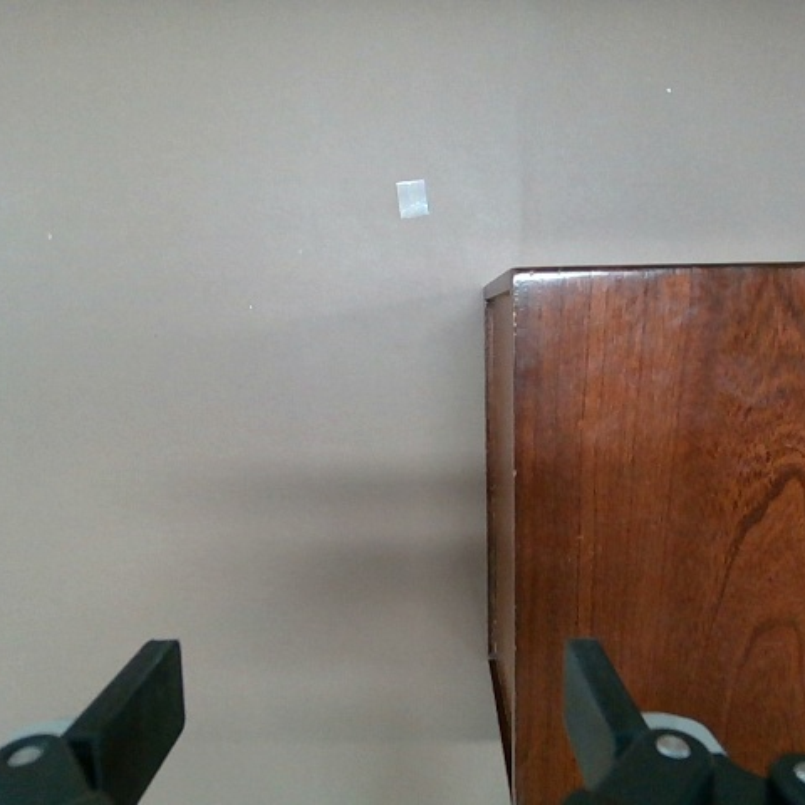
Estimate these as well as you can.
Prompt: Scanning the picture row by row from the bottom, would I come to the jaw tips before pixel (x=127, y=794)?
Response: No.

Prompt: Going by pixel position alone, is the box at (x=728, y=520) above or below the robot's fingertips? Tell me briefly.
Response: The box at (x=728, y=520) appears above the robot's fingertips in the photo.

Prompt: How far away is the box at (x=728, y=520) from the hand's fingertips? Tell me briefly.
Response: Estimated at 27.4 centimeters.

